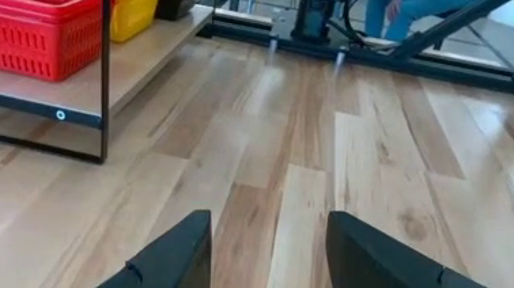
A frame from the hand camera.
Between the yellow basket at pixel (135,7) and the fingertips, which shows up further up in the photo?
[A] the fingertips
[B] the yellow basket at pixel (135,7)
B
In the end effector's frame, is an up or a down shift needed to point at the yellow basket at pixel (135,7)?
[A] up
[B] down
A
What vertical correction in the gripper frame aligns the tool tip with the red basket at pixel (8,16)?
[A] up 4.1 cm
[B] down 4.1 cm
A
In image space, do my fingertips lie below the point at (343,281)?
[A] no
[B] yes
A
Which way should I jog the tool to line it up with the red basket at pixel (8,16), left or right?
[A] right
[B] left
B
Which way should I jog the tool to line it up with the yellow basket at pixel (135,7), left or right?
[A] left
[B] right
A
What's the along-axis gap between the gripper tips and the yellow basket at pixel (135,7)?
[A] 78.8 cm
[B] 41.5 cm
B
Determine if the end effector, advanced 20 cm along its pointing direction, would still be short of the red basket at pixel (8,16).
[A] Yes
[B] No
A
